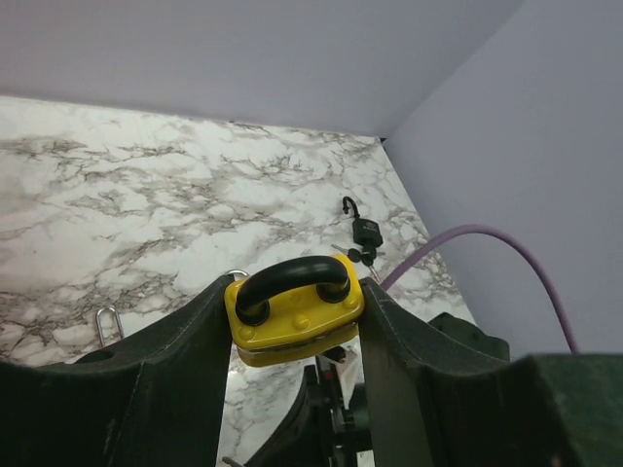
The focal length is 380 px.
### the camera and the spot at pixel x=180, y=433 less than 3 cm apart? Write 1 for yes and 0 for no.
0

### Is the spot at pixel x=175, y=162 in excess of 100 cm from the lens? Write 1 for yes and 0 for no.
0

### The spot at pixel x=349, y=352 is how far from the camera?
30.3 cm

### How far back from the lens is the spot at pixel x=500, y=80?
77.7 cm

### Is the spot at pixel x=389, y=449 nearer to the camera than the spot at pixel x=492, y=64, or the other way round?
the spot at pixel x=389, y=449

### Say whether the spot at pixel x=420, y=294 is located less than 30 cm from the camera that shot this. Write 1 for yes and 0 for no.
0

